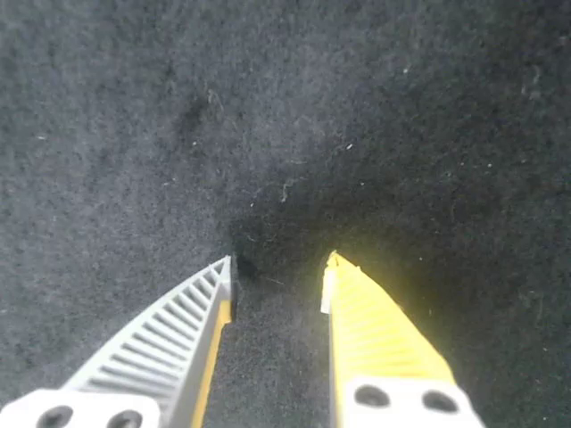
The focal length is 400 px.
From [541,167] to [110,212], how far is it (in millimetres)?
121

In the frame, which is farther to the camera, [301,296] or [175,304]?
[301,296]

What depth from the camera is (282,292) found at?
0.417 ft

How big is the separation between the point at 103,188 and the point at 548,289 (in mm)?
135

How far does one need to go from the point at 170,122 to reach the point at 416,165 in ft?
0.225

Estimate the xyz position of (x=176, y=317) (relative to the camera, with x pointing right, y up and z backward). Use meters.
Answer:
(-0.023, -0.026, -0.096)

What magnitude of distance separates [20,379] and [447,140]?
0.157m

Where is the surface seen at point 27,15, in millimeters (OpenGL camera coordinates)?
(-63, 49, -102)

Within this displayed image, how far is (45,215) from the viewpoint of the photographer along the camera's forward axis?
0.391 feet

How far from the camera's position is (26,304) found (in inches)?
5.08

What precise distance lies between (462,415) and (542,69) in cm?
8.7

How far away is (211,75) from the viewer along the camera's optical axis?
10.6 cm

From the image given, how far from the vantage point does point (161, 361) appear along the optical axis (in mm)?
84

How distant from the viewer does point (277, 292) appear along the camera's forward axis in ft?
0.417

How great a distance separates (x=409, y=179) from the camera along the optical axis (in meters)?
0.115

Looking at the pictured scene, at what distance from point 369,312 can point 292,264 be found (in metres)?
0.033

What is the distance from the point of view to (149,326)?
9.3 cm

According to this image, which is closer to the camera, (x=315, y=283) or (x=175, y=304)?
(x=175, y=304)

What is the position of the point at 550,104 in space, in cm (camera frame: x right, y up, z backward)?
(7.2, 2.7, -10.5)

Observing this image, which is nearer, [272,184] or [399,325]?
[399,325]

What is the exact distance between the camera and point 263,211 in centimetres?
11.8
